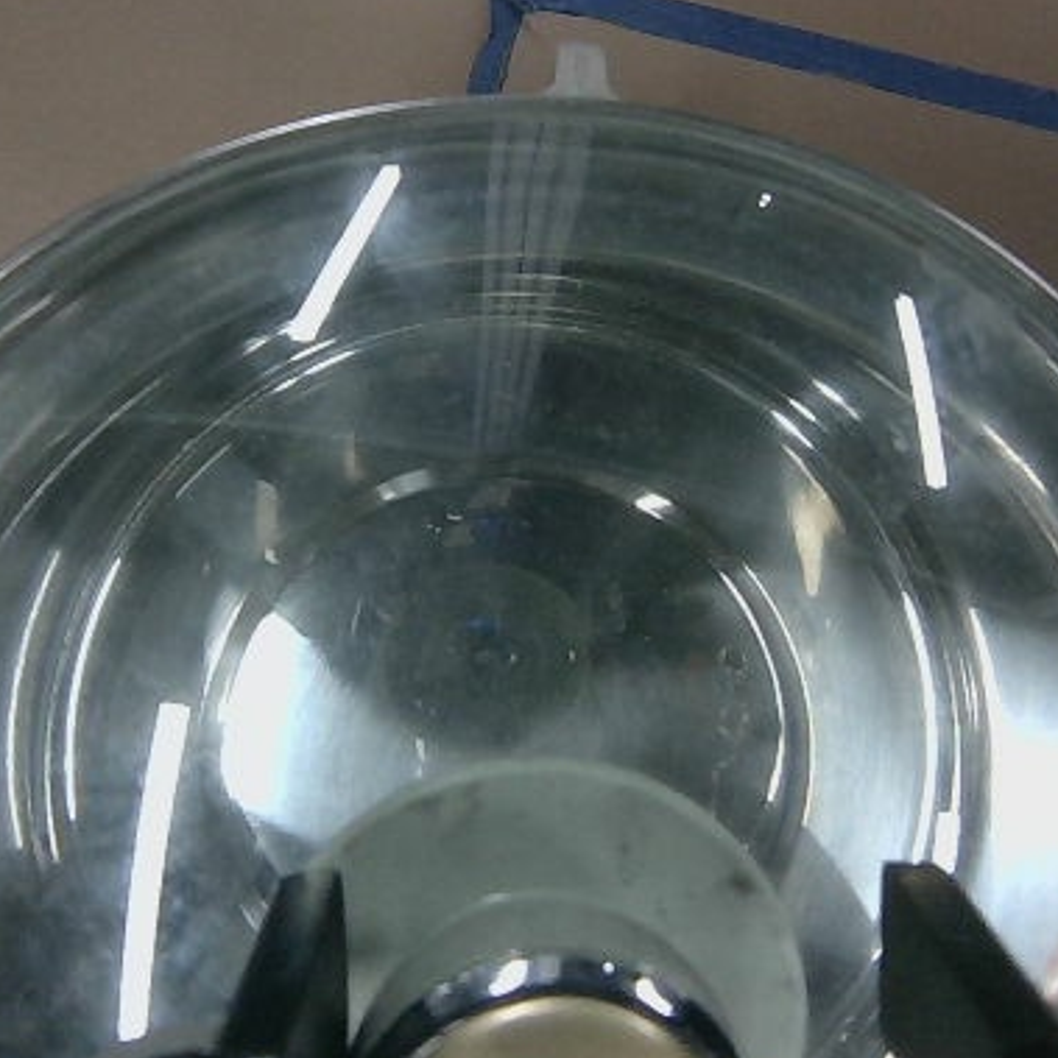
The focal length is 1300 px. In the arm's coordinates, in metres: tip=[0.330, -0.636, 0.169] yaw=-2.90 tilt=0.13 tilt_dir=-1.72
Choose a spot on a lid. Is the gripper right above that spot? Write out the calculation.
Lid: pixel (428, 442)
Where the gripper would land: (612, 925)
Gap right in the picture ~ -0.023 m
Gap up in the picture ~ 0.061 m
Picture right, in the arm's axes = (cos(yaw), sin(yaw)) = (cos(-2.90), sin(-2.90)) = (-0.971, -0.239)
Picture up, in the arm's axes = (-sin(yaw), cos(yaw)) = (0.239, -0.971)
Move = gap right * picture right + gap up * picture up = -0.023 * (-0.971, -0.239) + 0.061 * (0.239, -0.971) = (0.037, -0.054) m
New position = tip + move = (0.330, -0.636) + (0.037, -0.054) = (0.367, -0.690) m
Distance to move = sqrt(0.037**2 + (-0.054)**2) = 0.065 m
Lined up (within 0.02 m)? 0.065 >= 0.02, so no
